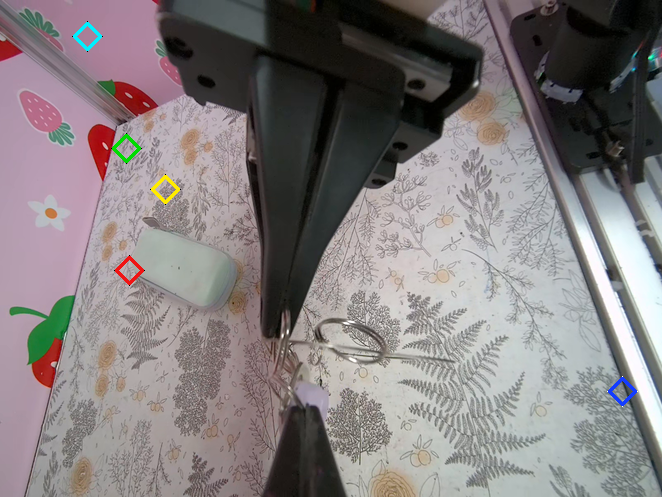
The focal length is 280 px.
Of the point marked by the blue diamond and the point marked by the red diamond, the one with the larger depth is the point marked by the red diamond.
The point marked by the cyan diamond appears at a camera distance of 19.6 inches.
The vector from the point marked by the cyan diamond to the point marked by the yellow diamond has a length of 12.6 inches.
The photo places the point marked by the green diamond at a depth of 21.9 inches.
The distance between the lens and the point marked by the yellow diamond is 18.6 inches.
